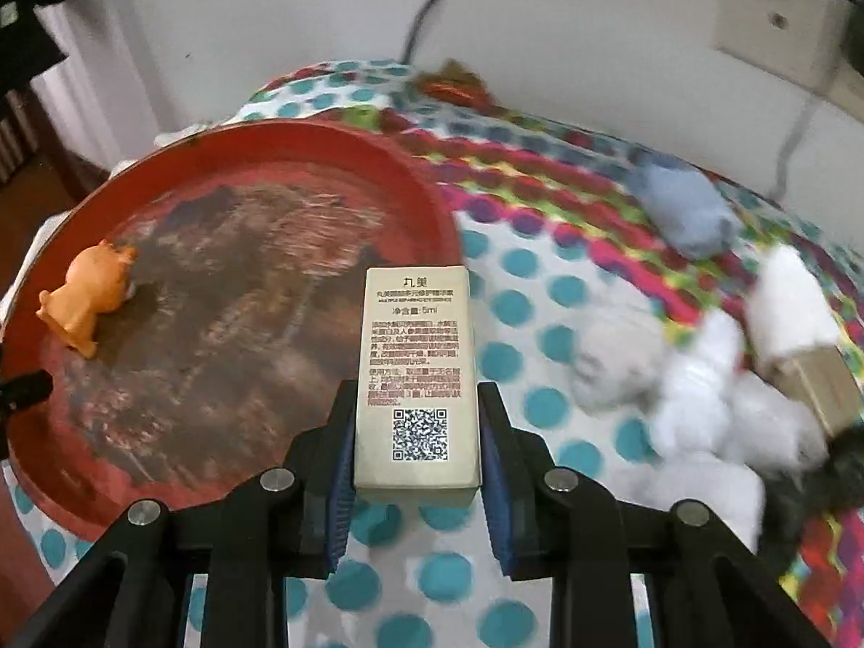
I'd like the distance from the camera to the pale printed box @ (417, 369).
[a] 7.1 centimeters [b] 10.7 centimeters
b

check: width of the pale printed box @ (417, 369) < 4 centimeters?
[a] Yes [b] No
a

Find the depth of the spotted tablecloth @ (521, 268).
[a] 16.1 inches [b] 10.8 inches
b

